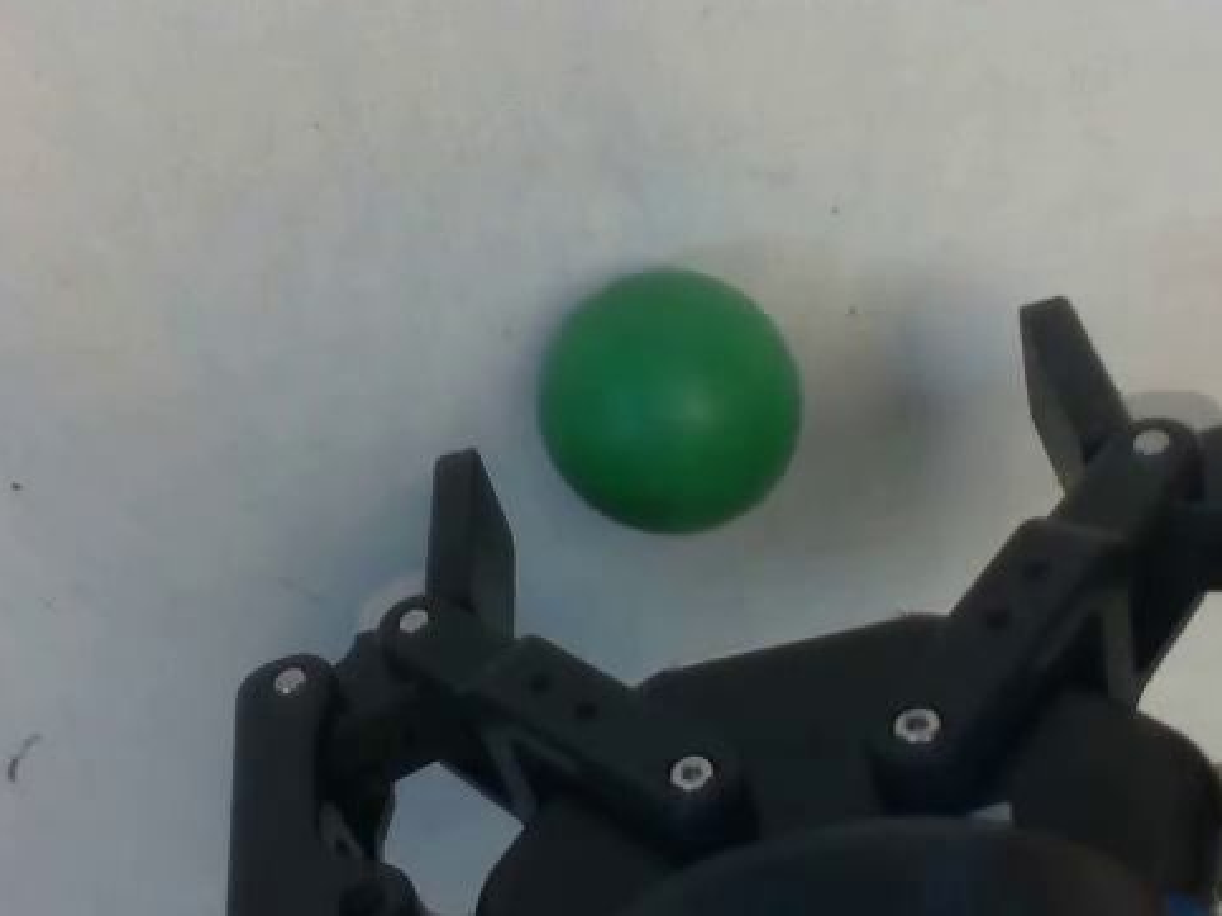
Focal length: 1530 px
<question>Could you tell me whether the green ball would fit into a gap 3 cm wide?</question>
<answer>Nope</answer>
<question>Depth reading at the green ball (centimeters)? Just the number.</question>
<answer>24.0</answer>
